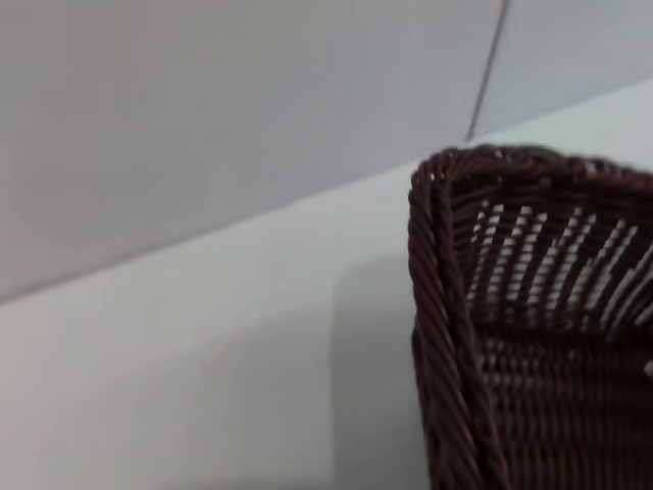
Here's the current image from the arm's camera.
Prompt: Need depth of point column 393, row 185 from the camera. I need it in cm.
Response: Point column 393, row 185 sits about 48.7 centimetres away.

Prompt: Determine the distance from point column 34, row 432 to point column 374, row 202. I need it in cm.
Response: Straight line: 27.6 centimetres.

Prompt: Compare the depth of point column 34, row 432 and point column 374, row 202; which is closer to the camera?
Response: That's point column 34, row 432.

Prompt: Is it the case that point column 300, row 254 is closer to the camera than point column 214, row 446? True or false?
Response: False

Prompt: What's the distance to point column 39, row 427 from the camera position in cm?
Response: It's 36.7 centimetres away.

